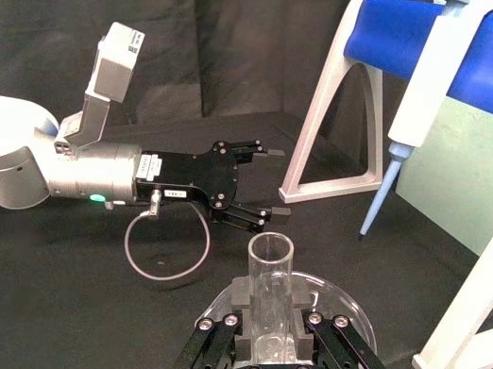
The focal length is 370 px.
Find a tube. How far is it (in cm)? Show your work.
Position in the image: (270, 248)
Opposite edges: (250, 298), (291, 298)
Apparent size = 291 - 250 = 41 px
Real size ~ 1.5 cm
Depth = focal length * real size / apparent size = 370 * 1.5 / 41 = 13.5 cm
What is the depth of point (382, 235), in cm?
47.6
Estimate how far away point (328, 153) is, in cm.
66.4
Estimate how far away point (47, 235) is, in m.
0.451
